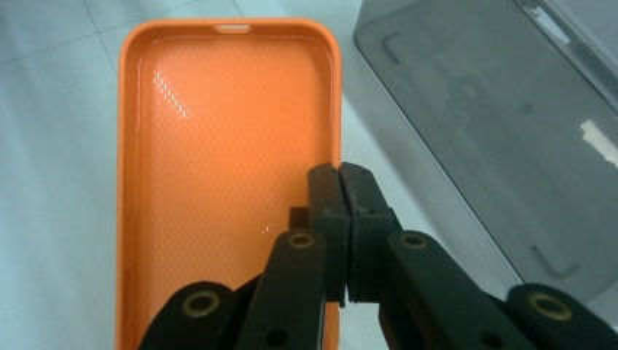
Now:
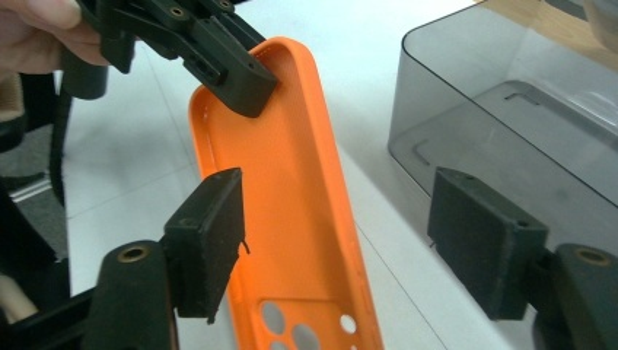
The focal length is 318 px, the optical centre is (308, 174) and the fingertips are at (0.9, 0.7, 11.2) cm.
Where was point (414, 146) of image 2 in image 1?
[384, 38]
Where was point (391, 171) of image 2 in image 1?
[355, 66]
